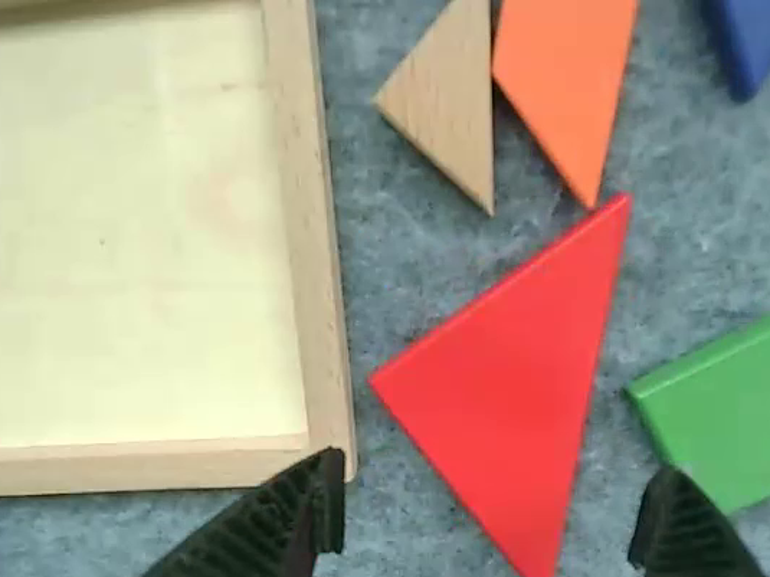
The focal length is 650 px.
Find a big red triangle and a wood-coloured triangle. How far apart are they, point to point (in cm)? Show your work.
Big red triangle: pixel (513, 387), depth ~ 14.2 cm
Wood-coloured triangle: pixel (451, 92), depth ~ 13.0 cm
Offset in the image plane ~ 6.2 cm
Depth offset = 14.2 - 13.0 = 1.2 cm
Total distance = sqrt(offset in the image plane**2 + depth offset**2) = sqrt(6.2**2 + 1.2**2) = 6.3 cm
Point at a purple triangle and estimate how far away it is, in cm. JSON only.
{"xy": [752, 28], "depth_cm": 12.0}
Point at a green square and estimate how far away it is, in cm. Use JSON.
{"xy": [737, 412], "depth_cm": 13.7}
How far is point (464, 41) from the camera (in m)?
0.13
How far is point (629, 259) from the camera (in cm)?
14.1
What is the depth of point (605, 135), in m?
0.13
